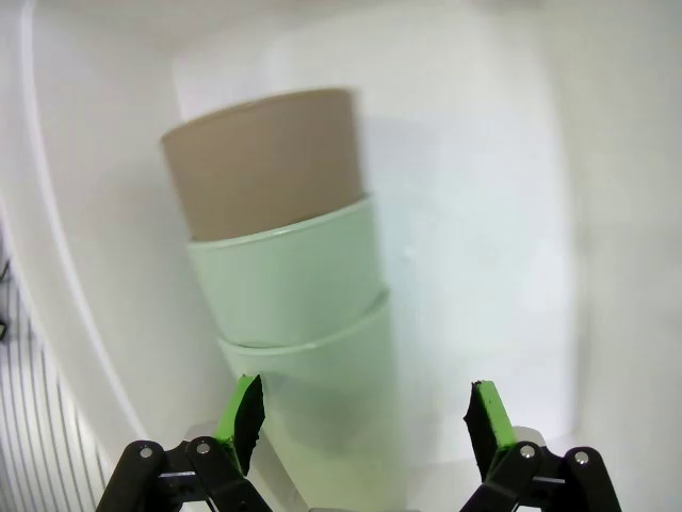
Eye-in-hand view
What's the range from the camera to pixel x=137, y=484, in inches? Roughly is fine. roughly 3 inches
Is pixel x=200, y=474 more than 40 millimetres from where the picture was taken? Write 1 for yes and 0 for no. 1
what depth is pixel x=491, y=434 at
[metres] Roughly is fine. roughly 0.10 metres
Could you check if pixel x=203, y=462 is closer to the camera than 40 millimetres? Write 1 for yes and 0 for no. 0
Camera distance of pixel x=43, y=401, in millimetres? roughly 305 millimetres
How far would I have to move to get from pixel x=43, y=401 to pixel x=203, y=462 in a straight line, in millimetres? roughly 370 millimetres
